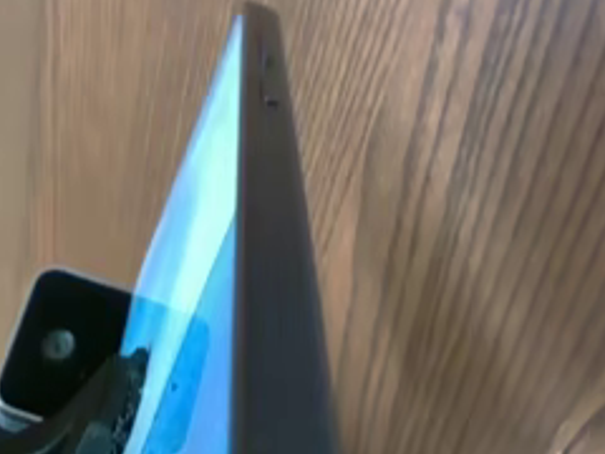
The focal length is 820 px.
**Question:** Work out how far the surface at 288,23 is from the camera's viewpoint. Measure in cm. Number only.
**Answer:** 36.6

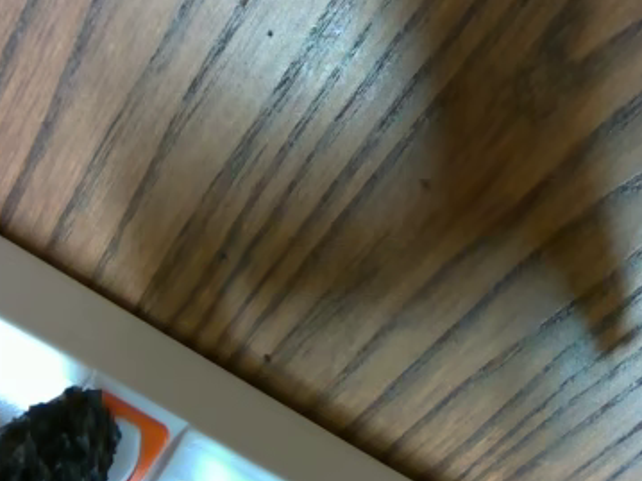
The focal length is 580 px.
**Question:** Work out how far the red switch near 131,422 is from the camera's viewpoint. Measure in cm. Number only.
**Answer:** 10.6

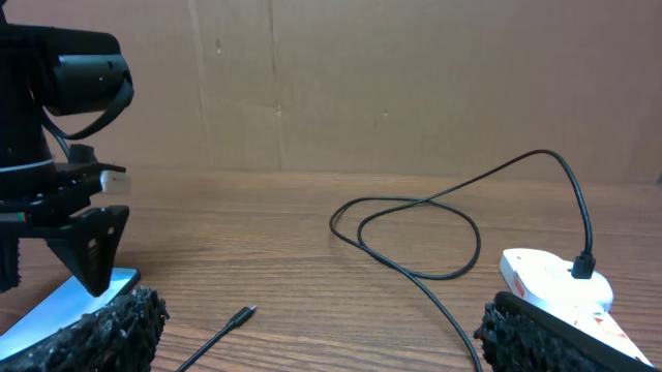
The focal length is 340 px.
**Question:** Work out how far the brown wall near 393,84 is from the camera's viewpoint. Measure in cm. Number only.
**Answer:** 56.2

